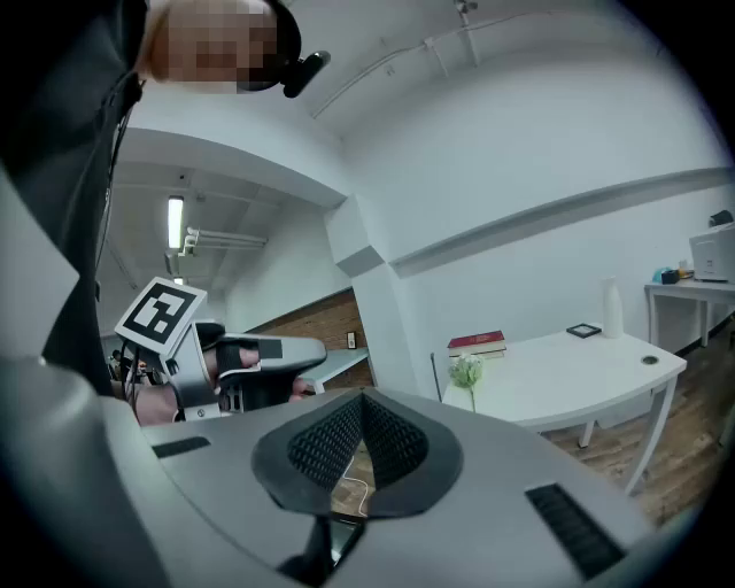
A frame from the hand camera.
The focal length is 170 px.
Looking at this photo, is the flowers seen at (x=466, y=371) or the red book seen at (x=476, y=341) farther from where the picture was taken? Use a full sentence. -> As for the flowers seen at (x=466, y=371) and the red book seen at (x=476, y=341), the farther away is the red book.
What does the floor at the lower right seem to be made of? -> Wood or wood-look planks
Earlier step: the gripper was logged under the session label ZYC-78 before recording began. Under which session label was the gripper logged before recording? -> ZYC-78
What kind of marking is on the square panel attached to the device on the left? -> It has a blocky black-and-white marker pattern, like a fiducial tag.
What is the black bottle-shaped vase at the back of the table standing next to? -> The bottle-shaped vase is white, not black, and it stands next to a small dark, flat, square-edged item.
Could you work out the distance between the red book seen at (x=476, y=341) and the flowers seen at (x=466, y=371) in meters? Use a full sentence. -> The direct distance between the red book seen at (x=476, y=341) and the flowers seen at (x=466, y=371) works out to 0.283 metres.
